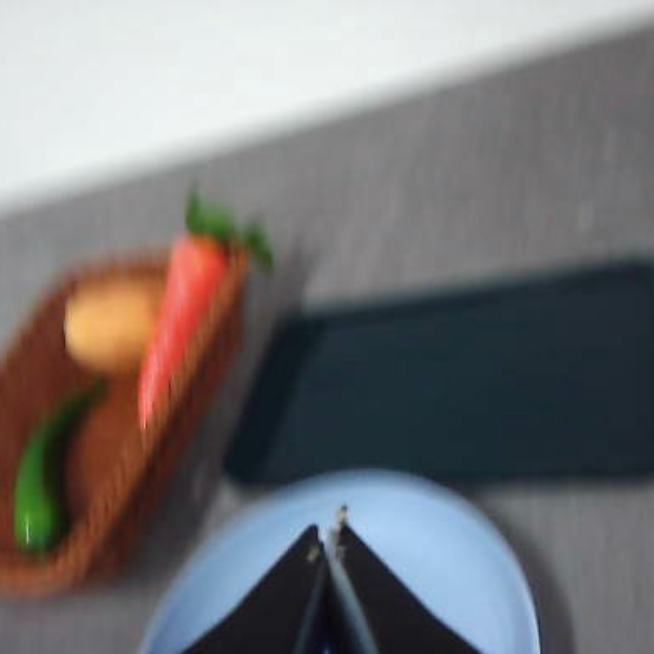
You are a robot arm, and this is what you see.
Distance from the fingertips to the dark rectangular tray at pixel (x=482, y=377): 33.4 centimetres.
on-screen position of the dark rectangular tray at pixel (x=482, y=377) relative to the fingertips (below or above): Above.
